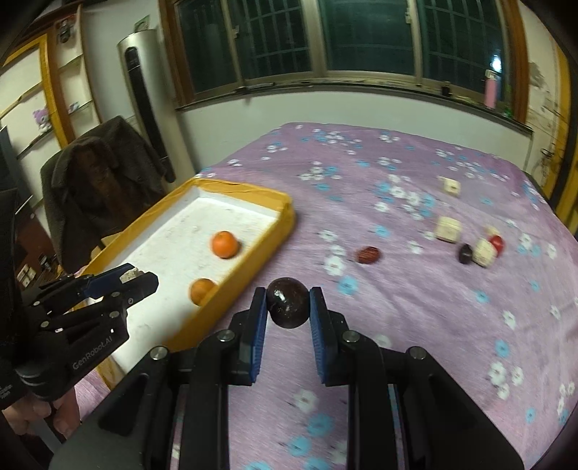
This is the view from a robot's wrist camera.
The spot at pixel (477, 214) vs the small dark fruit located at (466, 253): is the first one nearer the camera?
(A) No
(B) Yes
A

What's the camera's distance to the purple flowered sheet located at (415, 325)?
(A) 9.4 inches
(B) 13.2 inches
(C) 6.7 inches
C

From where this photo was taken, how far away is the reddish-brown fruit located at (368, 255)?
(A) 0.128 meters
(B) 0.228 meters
B

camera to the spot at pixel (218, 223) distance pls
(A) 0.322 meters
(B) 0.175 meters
A

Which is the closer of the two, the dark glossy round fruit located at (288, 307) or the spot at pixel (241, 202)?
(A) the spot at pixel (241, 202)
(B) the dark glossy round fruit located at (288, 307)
B

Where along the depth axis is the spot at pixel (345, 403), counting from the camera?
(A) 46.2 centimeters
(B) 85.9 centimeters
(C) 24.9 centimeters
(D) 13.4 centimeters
D

